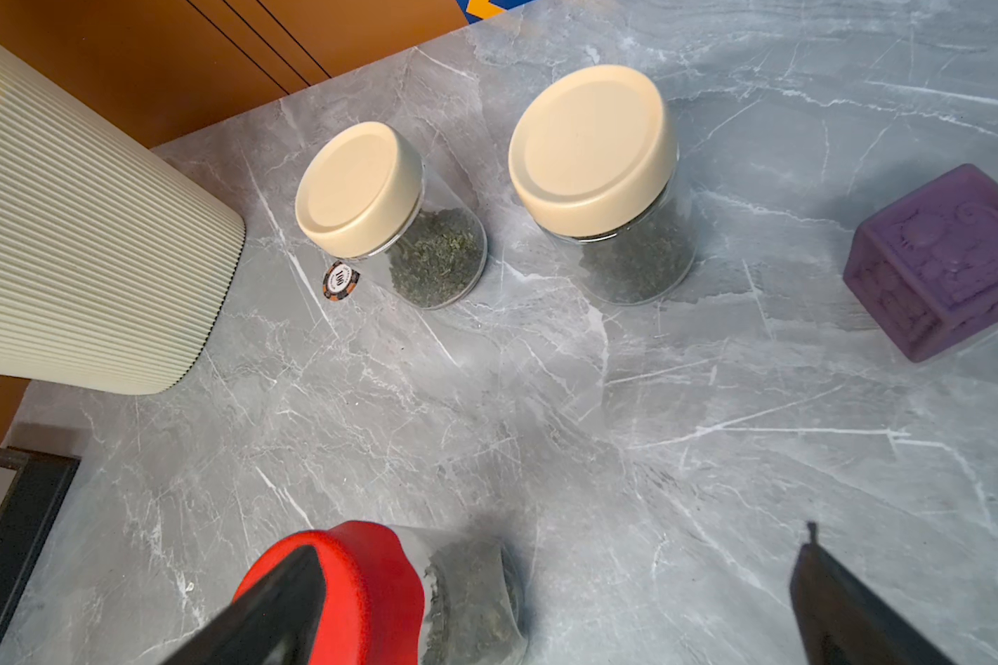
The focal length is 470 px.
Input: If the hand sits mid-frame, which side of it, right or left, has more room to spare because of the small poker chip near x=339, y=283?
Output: right
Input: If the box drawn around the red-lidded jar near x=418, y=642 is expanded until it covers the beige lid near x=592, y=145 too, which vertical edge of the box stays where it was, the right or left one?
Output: left
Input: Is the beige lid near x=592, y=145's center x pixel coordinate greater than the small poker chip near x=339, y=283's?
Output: yes
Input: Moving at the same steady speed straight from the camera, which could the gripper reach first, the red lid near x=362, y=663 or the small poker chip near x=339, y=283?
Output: the red lid
